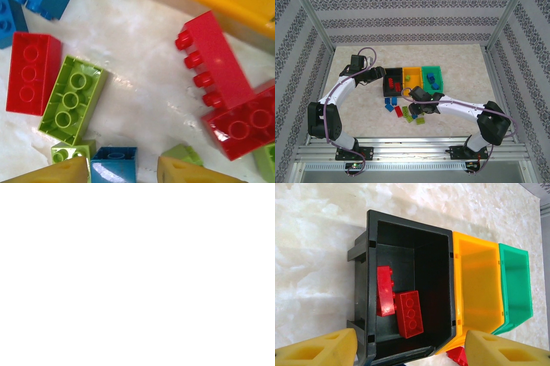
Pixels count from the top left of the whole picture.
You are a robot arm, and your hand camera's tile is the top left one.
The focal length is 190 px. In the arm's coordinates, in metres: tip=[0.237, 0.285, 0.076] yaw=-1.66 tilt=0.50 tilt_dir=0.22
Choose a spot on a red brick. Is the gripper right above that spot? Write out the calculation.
Red brick: at (31, 72)
Where the gripper would land: (134, 137)
Gap right in the picture ≈ -0.081 m
Gap up in the picture ≈ 0.054 m
Picture right, in the arm's axes = (cos(yaw), sin(yaw)) = (cos(-1.66), sin(-1.66)) = (-0.089, -0.996)
Picture up, in the arm's axes = (-sin(yaw), cos(yaw)) = (0.996, -0.089)
Move = gap right · picture right + gap up · picture up = -0.081 · (-0.089, -0.996) + 0.054 · (0.996, -0.089) = (0.061, 0.076) m
Target = tip + move = (0.237, 0.285) + (0.061, 0.076) = (0.298, 0.361) m
Length of the move = √(0.061² + 0.076²) = 0.097 m
Lined up (within 0.02 m)? 0.097 ≥ 0.02, so no
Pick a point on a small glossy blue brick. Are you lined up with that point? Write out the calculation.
Small glossy blue brick: at (114, 167)
Where the gripper would land: (134, 137)
Gap right in the picture ≈ -0.012 m
Gap up in the picture ≈ -0.014 m
Picture right, in the arm's axes = (cos(yaw), sin(yaw)) = (cos(-1.66), sin(-1.66)) = (-0.089, -0.996)
Picture up, in the arm's axes = (-sin(yaw), cos(yaw)) = (0.996, -0.089)
Move = gap right · picture right + gap up · picture up = -0.012 · (-0.089, -0.996) + (-0.014) · (0.996, -0.089) = (-0.013, 0.013) m
Target = tip + move = (0.237, 0.285) + (-0.013, 0.013) = (0.224, 0.298) m
Length of the move = √((-0.013)² + 0.013²) = 0.018 m
Lined up (within 0.02 m)? 0.018 < 0.02, so yes
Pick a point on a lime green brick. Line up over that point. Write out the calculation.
Lime green brick: at (71, 99)
Where the gripper would land: (134, 137)
Gap right in the picture ≈ -0.050 m
Gap up in the picture ≈ 0.033 m
Picture right, in the arm's axes = (cos(yaw), sin(yaw)) = (cos(-1.66), sin(-1.66)) = (-0.089, -0.996)
Picture up, in the arm's axes = (-sin(yaw), cos(yaw)) = (0.996, -0.089)
Move = gap right · picture right + gap up · picture up = -0.050 · (-0.089, -0.996) + 0.033 · (0.996, -0.089) = (0.037, 0.047) m
Target = tip + move = (0.237, 0.285) + (0.037, 0.047) = (0.274, 0.332) m
Length of the move = √(0.037² + 0.047²) = 0.060 m
Lined up to begin with (within 0.02 m)? 0.060 ≥ 0.02, so no
